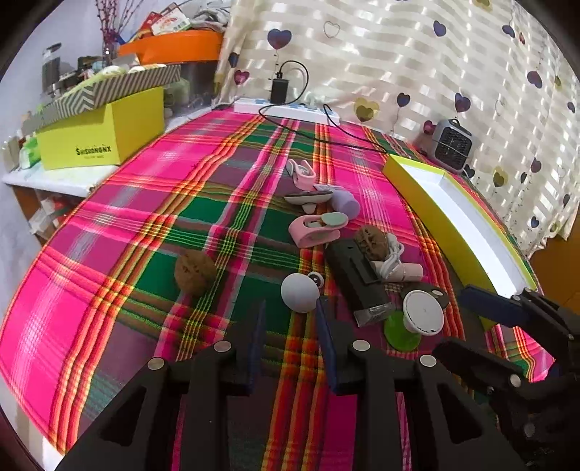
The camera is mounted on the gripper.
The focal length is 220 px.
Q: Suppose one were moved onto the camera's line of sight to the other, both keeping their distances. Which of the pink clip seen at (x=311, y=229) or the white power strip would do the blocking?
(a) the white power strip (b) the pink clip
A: b
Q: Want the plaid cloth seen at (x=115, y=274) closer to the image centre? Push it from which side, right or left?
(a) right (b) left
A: b
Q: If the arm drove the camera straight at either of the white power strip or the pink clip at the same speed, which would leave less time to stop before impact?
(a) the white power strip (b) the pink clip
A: b
